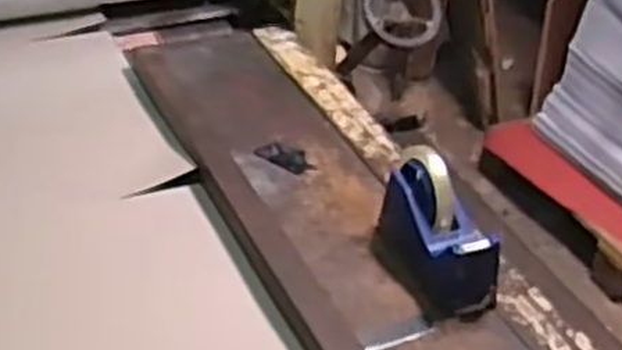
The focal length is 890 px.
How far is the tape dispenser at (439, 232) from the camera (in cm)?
92.5
